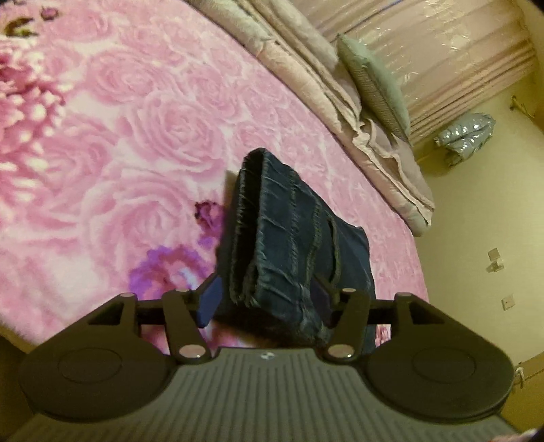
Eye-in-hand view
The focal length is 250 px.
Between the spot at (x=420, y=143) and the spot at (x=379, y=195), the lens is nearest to the spot at (x=379, y=195).
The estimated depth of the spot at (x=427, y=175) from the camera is 1.99 m.
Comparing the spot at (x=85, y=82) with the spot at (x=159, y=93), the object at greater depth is the spot at (x=159, y=93).
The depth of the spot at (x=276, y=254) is 0.22 m.
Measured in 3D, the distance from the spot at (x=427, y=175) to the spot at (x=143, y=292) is 2.45 m.
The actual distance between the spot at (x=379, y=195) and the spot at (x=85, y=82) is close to 1.00 m.
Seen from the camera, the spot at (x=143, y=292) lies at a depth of 0.16 m.
